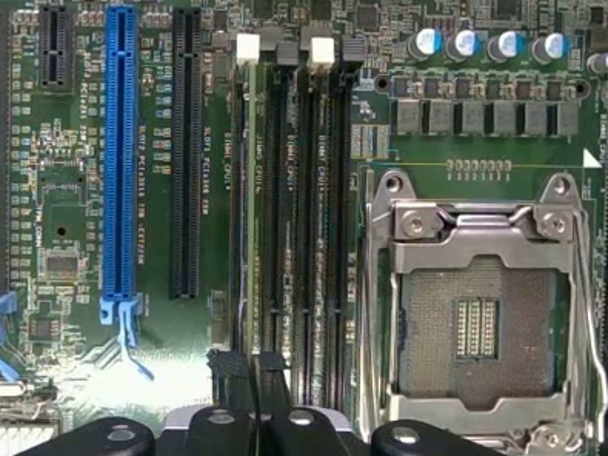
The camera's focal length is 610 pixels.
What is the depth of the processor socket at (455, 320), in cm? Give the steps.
Real size ≈ 7.7 cm
Edges: (359, 318), (594, 323)
Apparent size = √((594 - 359)² + (323 - 318)²) = 235 px
Distance from the camera = focal length × real size / apparent size = 610 × 7.7 / 235 = 20.0 cm
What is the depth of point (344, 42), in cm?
17.8
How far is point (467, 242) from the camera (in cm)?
19.1
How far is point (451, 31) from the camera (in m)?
0.20
